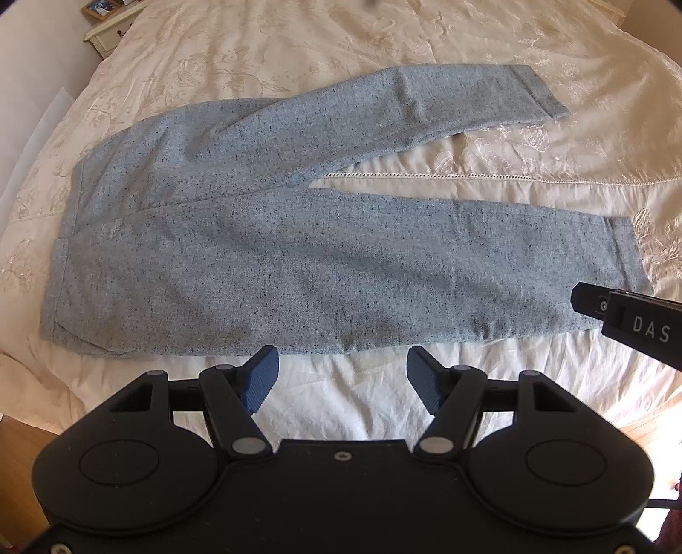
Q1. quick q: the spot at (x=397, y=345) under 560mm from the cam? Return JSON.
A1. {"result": true}

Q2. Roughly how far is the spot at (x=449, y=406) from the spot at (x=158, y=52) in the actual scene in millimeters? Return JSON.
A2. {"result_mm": 868}

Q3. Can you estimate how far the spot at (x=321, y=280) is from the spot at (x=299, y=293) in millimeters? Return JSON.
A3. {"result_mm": 27}

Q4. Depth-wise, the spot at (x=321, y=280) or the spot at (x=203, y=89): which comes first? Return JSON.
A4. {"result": "spot at (x=321, y=280)"}

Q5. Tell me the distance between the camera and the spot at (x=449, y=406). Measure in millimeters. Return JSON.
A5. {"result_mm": 76}

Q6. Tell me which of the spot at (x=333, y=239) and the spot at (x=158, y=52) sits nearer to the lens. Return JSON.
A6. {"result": "spot at (x=333, y=239)"}

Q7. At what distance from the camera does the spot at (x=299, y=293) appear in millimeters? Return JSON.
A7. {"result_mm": 325}

